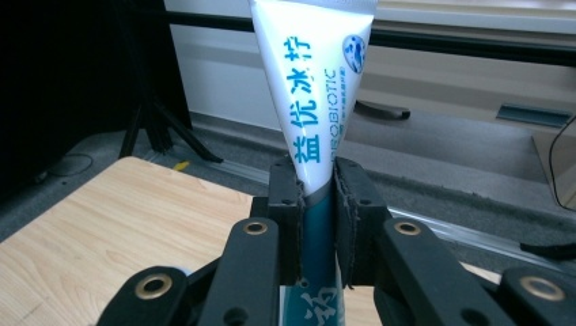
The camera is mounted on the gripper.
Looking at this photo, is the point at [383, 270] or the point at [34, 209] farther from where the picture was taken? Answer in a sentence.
Looking at the point at [383, 270] and the point at [34, 209], the one further back is the point at [34, 209].
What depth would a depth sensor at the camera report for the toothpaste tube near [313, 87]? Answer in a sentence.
The scene depth at the toothpaste tube near [313, 87] is 90 mm.
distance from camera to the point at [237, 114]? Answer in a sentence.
Measured from the camera, the point at [237, 114] is 1658 mm away.
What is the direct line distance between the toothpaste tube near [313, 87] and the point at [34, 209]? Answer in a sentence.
The distance separating the toothpaste tube near [313, 87] and the point at [34, 209] is roughly 1665 mm.
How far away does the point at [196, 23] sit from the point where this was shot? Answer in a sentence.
The camera is separated from the point at [196, 23] by 1098 mm.
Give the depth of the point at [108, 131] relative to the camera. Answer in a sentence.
The point at [108, 131] appears at a camera distance of 1592 mm.
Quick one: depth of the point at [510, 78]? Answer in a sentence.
The camera is separated from the point at [510, 78] by 1063 mm.
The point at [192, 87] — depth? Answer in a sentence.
From the lens, the point at [192, 87] is about 1671 mm away.
